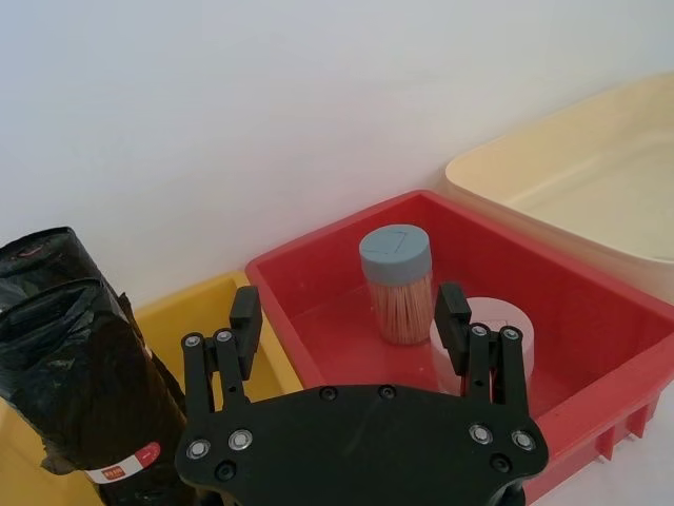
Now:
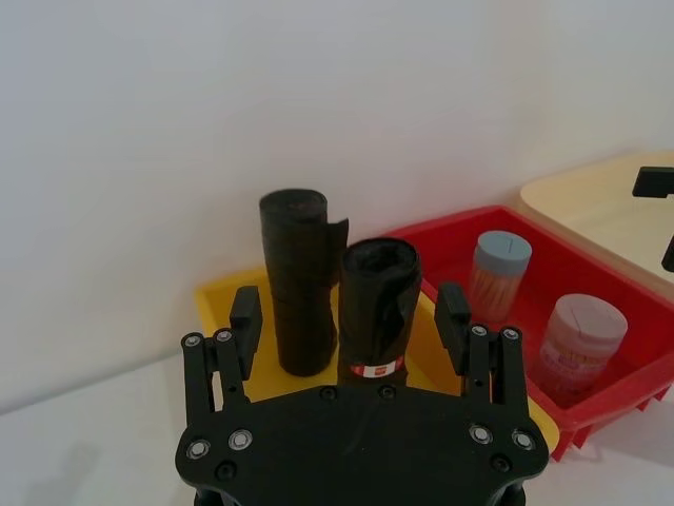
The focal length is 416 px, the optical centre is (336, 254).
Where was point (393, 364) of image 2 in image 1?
[125, 461]
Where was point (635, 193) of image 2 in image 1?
moved
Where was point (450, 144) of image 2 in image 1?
[317, 130]
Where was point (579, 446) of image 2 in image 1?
out of view
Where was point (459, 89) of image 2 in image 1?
[301, 59]
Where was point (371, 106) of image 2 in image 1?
[168, 106]
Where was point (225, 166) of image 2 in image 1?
out of view
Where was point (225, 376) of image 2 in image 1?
on the gripper
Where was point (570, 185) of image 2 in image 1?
[520, 147]
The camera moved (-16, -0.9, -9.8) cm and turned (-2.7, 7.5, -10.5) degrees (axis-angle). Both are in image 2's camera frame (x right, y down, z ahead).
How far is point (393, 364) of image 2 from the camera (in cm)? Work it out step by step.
Match in image 1: (125, 461)
Lens distortion: small
With the camera's turn undone = (125, 461) rotated by (2.7, -7.5, 10.5) degrees = (21, 404)
Disparity in x = 21 − 393 = -372 px
Pixels from centre = 21 − 336 = -315 px
Depth = (focal length × move right − pixels from centre × move ahead) / disparity = (416 × (-16) − (-315) × (-9.8)) / (-372) = (-6656 − 3087) / (-372) = -9743 / (-372) = 26.2 cm
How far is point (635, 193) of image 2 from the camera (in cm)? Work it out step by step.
Match in image 1: it moved, so can't triangulate
Depth ≈ 25.5 cm
